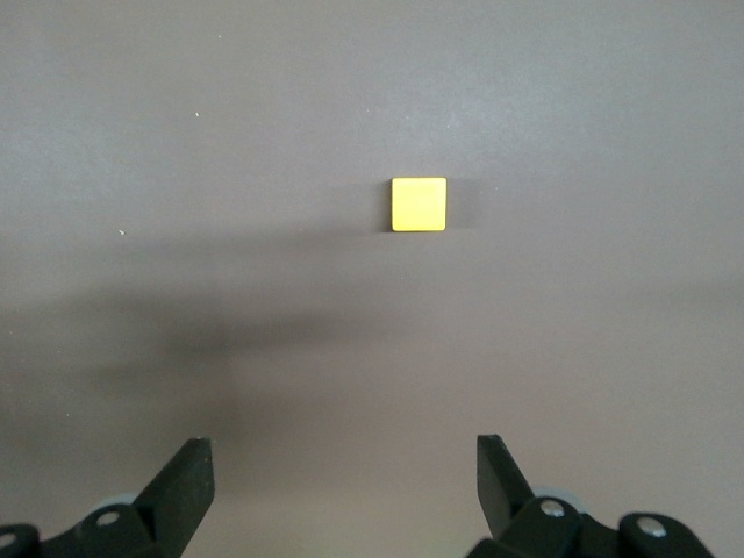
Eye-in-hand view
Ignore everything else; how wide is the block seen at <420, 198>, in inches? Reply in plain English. From the image, the width of the block seen at <420, 198> is estimated at 2.1 in.
